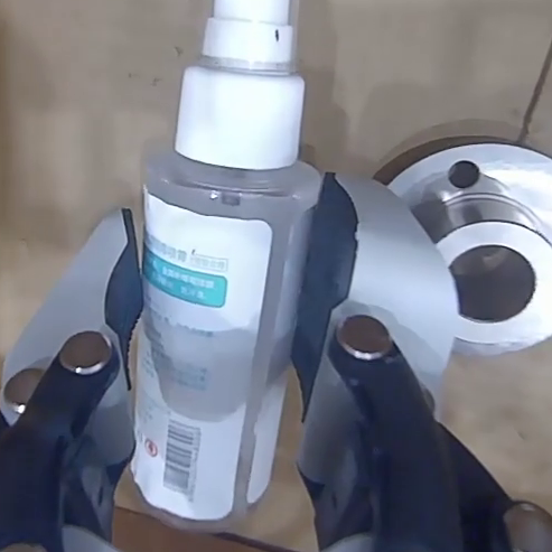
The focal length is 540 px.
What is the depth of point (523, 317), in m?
0.12
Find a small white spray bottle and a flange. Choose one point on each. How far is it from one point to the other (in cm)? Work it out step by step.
Small white spray bottle: at (232, 199), depth ≈ 9.9 cm
Flange: at (521, 232), depth ≈ 11.6 cm
Offset across the image ≈ 6.4 cm
Depth offset = 11.6 − 9.9 = 1.7 cm
Total distance = √(offset across the image² + depth offset²) = √(6.4² + 1.7²) = 6.6 cm
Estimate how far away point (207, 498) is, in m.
0.12
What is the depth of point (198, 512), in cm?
12.2
